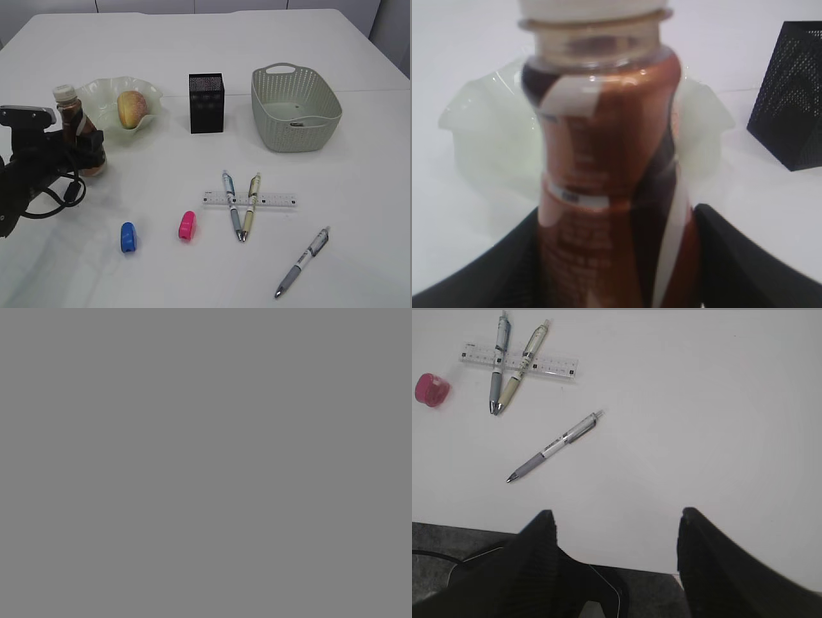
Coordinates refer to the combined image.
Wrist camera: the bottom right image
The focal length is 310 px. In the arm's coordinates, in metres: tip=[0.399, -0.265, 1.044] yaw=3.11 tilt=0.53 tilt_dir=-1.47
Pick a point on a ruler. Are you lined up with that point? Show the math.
Ruler: pixel (556, 367)
Where the gripper would land: (626, 494)
Gap right in the image ≈ -0.093 m
Gap up in the image ≈ 0.167 m
Image right, in the arm's axes = (cos(yaw), sin(yaw)) = (cos(3.11), sin(3.11)) = (-1.000, 0.032)
Image up, in the arm's axes = (-sin(yaw), cos(yaw)) = (-0.032, -1.000)
Move = gap right · image right + gap up · image up = -0.093 · (-1.000, 0.032) + 0.167 · (-0.032, -1.000) = (0.088, -0.170) m
Goal = tip + move = (0.399, -0.265) + (0.088, -0.170) = (0.487, -0.435) m
Length of the move = √(0.088² + (-0.170)²) = 0.191 m
Lined up (within 0.02 m)? 0.191 ≥ 0.02, so no
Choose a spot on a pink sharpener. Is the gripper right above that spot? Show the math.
Pink sharpener: pixel (432, 389)
Where the gripper would land: (626, 494)
Gap right in the image ≈ -0.248 m
Gap up in the image ≈ 0.134 m
Image right, in the arm's axes = (cos(yaw), sin(yaw)) = (cos(3.11), sin(3.11)) = (-1.000, 0.032)
Image up, in the arm's axes = (-sin(yaw), cos(yaw)) = (-0.032, -1.000)
Move = gap right · image right + gap up · image up = -0.248 · (-1.000, 0.032) + 0.134 · (-0.032, -1.000) = (0.244, -0.142) m
Goal = tip + move = (0.399, -0.265) + (0.244, -0.142) = (0.643, -0.407) m
Length of the move = √(0.244² + (-0.142)²) = 0.282 m
Lined up (within 0.02 m)? 0.282 ≥ 0.02, so no
